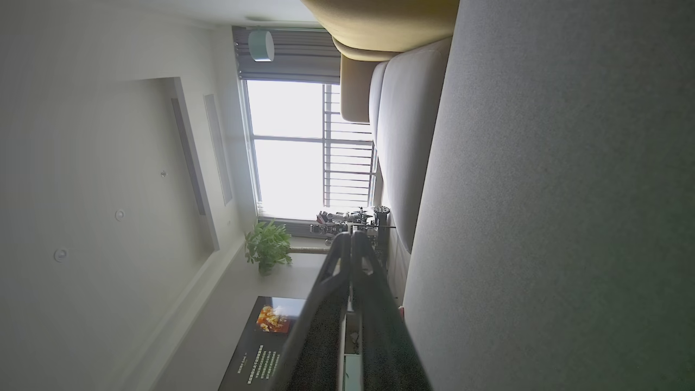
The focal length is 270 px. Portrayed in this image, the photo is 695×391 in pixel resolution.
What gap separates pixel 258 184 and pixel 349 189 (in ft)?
4.690

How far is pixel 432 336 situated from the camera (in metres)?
0.359

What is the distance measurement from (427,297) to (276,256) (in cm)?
352.2

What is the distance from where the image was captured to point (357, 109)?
106.00 inches

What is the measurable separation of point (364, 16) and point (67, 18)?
245.6 cm

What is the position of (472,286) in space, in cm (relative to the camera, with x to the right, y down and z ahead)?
(11.5, 8.4, 24.7)

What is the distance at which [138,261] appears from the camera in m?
2.523

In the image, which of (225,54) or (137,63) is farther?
(225,54)

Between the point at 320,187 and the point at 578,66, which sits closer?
the point at 578,66

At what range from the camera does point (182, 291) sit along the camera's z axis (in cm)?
318.1

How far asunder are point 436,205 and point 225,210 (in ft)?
13.067

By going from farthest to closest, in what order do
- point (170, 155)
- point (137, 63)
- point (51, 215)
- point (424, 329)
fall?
point (170, 155) → point (137, 63) → point (51, 215) → point (424, 329)

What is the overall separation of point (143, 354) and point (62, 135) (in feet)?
6.764

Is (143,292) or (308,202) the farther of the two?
(308,202)

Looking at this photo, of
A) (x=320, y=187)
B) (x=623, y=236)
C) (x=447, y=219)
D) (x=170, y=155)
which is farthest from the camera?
(x=320, y=187)

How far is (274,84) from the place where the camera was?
3607 millimetres

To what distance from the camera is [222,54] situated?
11.106 feet

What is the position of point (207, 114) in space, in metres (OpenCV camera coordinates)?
(-1.792, -1.029, 3.397)

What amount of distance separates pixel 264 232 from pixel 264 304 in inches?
39.47

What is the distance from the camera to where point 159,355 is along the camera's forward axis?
249.3cm

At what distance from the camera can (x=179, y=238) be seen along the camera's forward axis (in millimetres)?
3108

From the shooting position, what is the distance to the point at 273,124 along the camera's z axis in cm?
382.7

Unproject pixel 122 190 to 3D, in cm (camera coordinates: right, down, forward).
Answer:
(-200.5, -4.7, 233.6)
